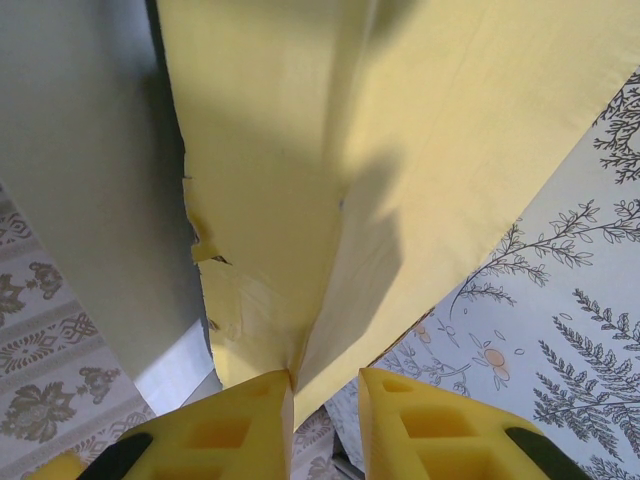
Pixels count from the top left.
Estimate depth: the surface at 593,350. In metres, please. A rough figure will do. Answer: ~0.17 m
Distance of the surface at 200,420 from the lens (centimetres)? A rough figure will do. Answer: ~7 cm
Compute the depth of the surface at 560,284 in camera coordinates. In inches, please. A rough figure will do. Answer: ~7 in
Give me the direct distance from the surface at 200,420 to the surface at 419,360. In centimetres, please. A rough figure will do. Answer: ~24 cm
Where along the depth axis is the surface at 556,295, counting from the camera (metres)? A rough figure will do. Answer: ~0.17 m
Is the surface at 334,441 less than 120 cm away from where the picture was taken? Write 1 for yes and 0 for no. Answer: 1
